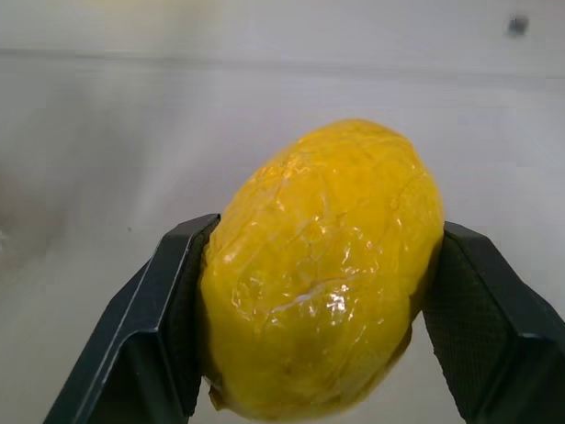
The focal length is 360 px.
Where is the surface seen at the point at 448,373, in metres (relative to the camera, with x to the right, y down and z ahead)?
(0.034, 0.033, 0.074)

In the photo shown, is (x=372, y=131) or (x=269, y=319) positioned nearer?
(x=269, y=319)

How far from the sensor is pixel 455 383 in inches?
2.84

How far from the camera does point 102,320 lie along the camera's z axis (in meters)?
0.059

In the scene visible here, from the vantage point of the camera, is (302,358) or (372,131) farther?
(372,131)

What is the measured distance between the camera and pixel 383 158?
2.95 inches

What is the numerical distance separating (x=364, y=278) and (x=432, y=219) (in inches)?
0.89

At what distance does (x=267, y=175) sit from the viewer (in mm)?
74

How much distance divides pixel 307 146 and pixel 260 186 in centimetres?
1.4

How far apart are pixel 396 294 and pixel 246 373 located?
0.030 meters

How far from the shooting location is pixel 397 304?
6.7cm

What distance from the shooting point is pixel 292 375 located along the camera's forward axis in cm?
6.2

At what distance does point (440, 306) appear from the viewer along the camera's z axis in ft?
0.256

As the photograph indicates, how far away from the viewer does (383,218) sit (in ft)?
0.222

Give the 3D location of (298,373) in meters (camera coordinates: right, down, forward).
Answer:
(0.003, 0.028, 0.062)

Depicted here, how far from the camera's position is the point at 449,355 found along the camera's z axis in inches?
2.92

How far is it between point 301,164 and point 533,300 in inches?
1.84

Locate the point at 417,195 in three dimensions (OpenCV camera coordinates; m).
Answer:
(0.027, -0.003, 0.074)

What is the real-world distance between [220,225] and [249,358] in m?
0.027

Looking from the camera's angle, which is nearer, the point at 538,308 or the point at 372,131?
the point at 538,308
